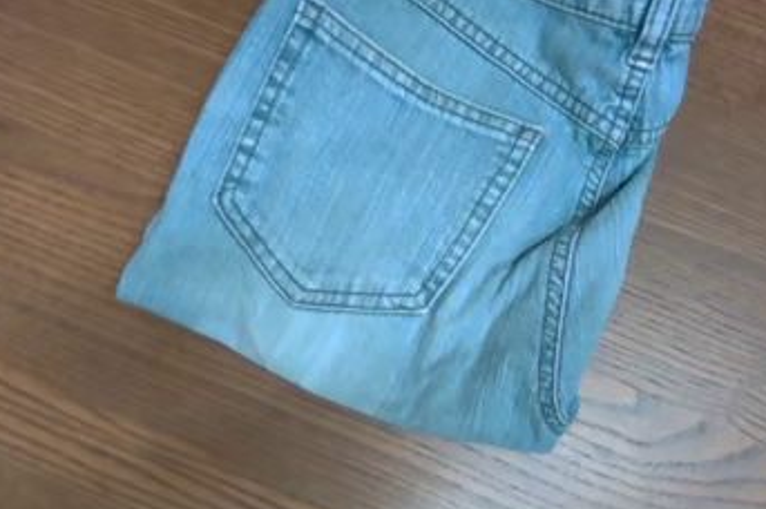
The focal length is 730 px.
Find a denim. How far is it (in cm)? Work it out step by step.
Pixel: (389, 237)
Edge pixels: (221, 77), (637, 221)
Size in the image = √((637 - 221)² + (221 - 77)²) = 440 px
Actual size ≈ 20.9 cm
Distance = focal length · actual size / size in the image = 730 · 20.9 / 440 = 34.7 cm
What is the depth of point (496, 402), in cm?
34.1
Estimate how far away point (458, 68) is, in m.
0.35
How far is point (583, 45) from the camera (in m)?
0.34
